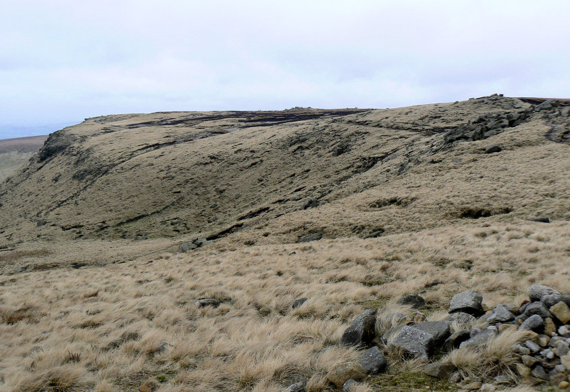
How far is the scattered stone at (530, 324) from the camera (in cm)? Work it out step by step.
Edges: (519, 326), (544, 326)
Real size ≈ 36.4 cm
Size in the image = 544 - 519 = 25 px
Focal length ≈ 330 px
Depth = focal length × real size / size in the image = 330 × 36.4 / 25 = 480.5 cm
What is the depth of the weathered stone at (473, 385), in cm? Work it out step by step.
Edges: (461, 387), (481, 384)
Real size ≈ 26.2 cm
Size in the image = √((481 - 461)² + (387 - 384)²) = 20 px
Depth = focal length × real size / size in the image = 330 × 26.2 / 20 = 432.3 cm
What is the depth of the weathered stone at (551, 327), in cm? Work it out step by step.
Edges: (549, 317), (549, 336)
Real size ≈ 26.4 cm
Size in the image = 336 - 317 = 19 px
Depth = focal length × real size / size in the image = 330 × 26.4 / 19 = 458.5 cm
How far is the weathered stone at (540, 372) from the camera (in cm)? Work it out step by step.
Edges: (531, 373), (547, 373)
Real size ≈ 19.3 cm
Size in the image = 547 - 531 = 16 px
Depth = focal length × real size / size in the image = 330 × 19.3 / 16 = 398.1 cm
